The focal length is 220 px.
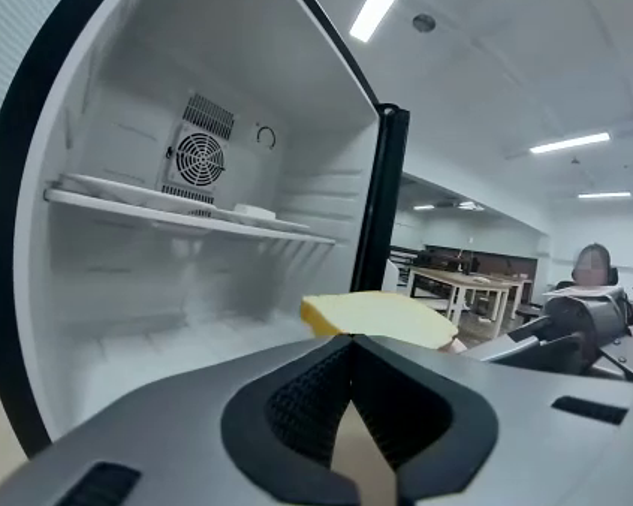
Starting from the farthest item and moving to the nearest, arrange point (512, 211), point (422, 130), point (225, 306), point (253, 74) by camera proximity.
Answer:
1. point (512, 211)
2. point (422, 130)
3. point (225, 306)
4. point (253, 74)

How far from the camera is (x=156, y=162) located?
278mm

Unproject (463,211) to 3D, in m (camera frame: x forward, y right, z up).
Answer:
(4.242, 3.171, 0.849)

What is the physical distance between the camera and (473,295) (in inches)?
138.17

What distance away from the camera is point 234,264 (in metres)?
0.434

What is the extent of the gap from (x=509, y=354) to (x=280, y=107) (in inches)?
18.64

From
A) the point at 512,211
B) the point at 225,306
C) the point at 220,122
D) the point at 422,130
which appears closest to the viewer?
the point at 220,122

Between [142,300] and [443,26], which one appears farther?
[443,26]

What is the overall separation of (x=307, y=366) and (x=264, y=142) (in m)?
0.440

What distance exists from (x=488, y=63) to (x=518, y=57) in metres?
0.413

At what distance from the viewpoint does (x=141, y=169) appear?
26.5 cm

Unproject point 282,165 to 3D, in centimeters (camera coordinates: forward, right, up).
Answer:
(46.2, -7.7, 18.5)

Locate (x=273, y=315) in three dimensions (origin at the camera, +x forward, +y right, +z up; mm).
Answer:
(450, -86, -123)

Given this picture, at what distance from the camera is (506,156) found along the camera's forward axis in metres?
3.130

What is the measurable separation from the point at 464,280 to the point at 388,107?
249.7 centimetres

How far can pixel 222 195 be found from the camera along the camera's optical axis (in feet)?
1.243

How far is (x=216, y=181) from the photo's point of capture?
36.2cm

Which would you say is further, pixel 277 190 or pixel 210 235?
pixel 277 190

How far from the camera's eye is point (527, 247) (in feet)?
13.054

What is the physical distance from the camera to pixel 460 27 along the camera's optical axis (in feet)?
5.075

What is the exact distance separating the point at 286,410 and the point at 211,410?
1.03 inches

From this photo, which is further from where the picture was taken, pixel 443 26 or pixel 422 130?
pixel 422 130

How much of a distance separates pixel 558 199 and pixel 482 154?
282.1 cm
